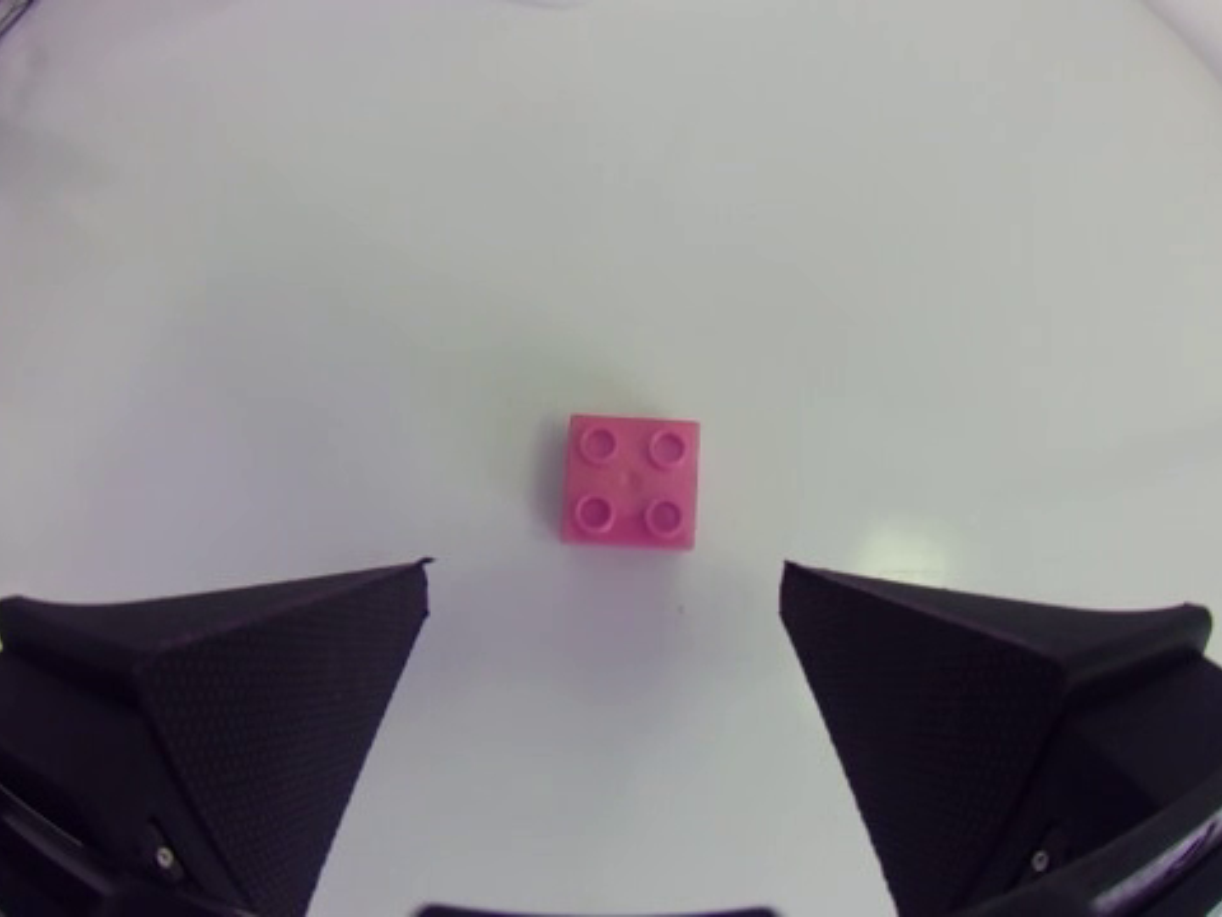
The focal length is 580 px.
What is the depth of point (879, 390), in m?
0.161
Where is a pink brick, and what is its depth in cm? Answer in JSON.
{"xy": [635, 480], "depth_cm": 13.7}
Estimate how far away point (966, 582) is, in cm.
14.9
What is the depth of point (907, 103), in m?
0.185
